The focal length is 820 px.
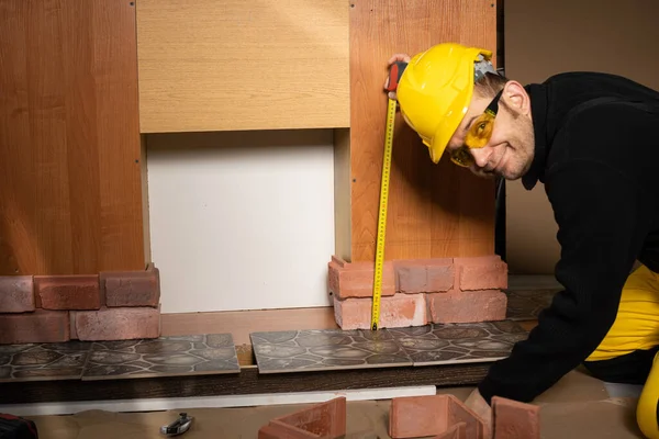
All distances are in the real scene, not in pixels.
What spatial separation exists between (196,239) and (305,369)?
3.15 ft

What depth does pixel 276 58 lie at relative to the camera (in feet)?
9.21

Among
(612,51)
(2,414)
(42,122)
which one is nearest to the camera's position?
(2,414)

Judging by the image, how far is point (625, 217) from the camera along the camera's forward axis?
189 cm

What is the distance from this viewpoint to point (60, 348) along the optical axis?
274cm

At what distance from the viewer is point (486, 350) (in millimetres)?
2680

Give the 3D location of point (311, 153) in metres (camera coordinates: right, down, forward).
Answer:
(-0.07, -0.27, 3.30)

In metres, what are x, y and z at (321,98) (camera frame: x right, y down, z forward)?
(-0.03, -0.42, 2.85)

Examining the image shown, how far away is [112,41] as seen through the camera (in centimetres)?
274

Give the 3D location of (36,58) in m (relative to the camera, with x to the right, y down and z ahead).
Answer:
(-0.98, -0.54, 2.72)

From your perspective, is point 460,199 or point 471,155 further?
point 460,199

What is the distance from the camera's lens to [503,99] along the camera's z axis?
2.12 m

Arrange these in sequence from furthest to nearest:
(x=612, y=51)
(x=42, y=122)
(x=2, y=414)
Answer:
(x=612, y=51)
(x=42, y=122)
(x=2, y=414)

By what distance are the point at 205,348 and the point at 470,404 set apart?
936mm

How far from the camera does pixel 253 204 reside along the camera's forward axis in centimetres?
329

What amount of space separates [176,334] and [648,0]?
274 centimetres

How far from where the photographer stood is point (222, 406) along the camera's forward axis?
2516mm

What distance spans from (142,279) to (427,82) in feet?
4.06

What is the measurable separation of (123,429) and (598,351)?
4.90 feet

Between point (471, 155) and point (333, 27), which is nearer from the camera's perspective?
point (471, 155)

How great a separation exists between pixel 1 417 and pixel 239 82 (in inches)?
52.3

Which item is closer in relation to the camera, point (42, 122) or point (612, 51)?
point (42, 122)

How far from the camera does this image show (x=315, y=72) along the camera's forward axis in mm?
2832
